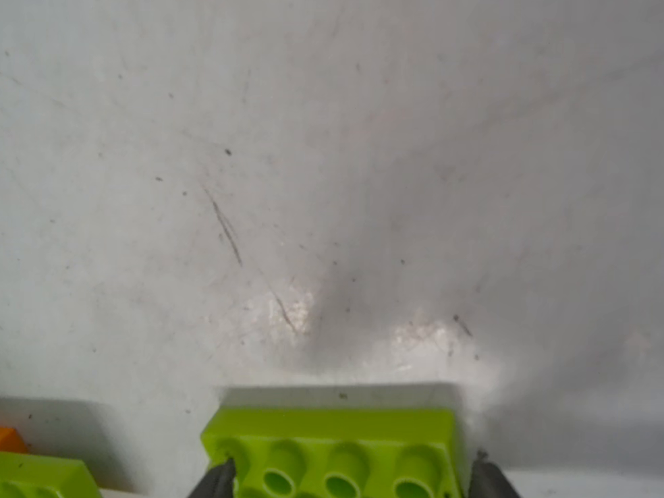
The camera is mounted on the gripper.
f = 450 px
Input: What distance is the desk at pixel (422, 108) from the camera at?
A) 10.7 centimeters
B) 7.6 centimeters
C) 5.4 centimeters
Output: B
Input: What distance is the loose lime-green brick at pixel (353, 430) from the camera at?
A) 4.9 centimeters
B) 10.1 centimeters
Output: B
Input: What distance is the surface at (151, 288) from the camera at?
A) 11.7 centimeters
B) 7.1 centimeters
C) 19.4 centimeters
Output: A
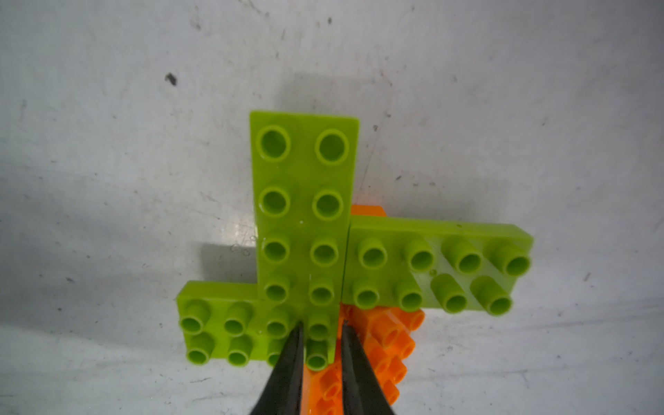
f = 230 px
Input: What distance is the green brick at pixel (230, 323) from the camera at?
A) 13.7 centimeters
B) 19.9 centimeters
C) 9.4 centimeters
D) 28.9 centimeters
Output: C
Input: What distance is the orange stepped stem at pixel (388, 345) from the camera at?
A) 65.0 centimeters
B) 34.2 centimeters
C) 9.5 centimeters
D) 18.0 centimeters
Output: C
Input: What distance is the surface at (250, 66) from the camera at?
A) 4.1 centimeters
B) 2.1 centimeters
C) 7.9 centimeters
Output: C
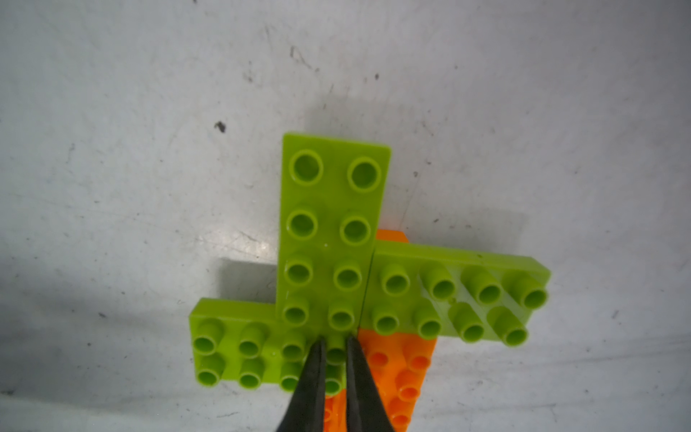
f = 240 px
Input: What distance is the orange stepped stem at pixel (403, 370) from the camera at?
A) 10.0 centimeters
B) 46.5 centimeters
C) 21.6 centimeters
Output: A
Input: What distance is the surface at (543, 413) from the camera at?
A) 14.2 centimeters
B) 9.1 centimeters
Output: A
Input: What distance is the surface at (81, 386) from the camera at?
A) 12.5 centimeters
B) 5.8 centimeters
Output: A
